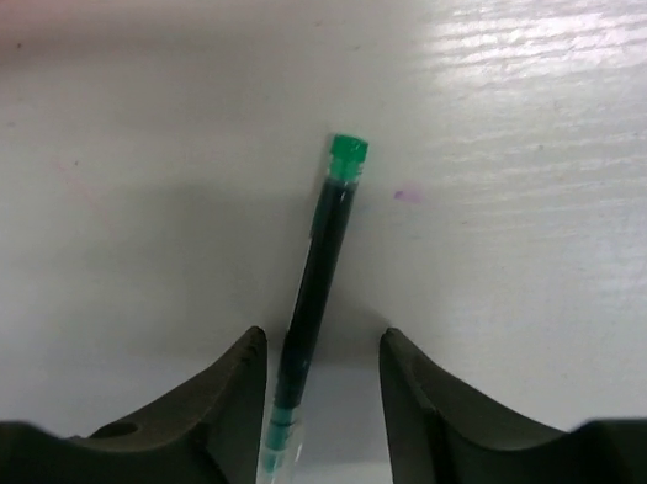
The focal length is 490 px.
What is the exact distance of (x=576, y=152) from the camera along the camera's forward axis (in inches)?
4.97

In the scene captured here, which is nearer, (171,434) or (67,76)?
(171,434)

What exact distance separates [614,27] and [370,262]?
8.4 centimetres

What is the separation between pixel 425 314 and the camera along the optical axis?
144 mm

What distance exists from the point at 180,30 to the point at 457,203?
8.5 cm

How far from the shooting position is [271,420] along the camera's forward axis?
6.18 inches

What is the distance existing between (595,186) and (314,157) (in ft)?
0.248

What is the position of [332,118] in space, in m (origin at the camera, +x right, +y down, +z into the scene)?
(0.002, -0.032, 0.129)

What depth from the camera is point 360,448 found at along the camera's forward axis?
16.2 centimetres

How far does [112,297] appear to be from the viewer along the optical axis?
15.1 cm

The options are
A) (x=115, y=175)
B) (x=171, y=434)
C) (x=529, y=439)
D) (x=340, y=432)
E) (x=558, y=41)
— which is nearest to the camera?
(x=529, y=439)

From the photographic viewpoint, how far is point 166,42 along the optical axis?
12.6 centimetres

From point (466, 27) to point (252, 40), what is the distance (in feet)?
0.175

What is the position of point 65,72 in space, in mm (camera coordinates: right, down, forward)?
(-69, -45, 131)

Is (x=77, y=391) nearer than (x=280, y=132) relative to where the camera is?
No

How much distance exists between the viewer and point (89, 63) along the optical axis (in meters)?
0.130

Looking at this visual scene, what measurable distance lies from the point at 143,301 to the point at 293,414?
6.0 centimetres

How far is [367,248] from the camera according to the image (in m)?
0.139

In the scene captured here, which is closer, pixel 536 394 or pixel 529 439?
pixel 529 439

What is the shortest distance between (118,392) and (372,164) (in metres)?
0.114

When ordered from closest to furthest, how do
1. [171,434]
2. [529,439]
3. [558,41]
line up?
[529,439], [171,434], [558,41]

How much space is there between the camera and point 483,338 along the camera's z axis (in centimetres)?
14.5

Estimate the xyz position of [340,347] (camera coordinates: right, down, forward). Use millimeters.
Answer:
(5, 33, 150)
